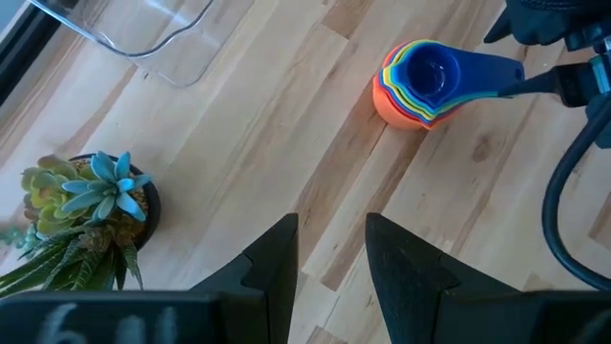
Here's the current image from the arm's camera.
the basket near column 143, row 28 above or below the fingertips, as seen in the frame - Above.
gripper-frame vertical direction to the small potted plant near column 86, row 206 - Down.
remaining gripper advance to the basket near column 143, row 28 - 28.0 centimetres.
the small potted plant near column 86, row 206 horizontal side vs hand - Left.
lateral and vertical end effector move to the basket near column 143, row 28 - Left by 19.4 centimetres, up by 9.3 centimetres.
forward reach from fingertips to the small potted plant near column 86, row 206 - 12.6 centimetres.
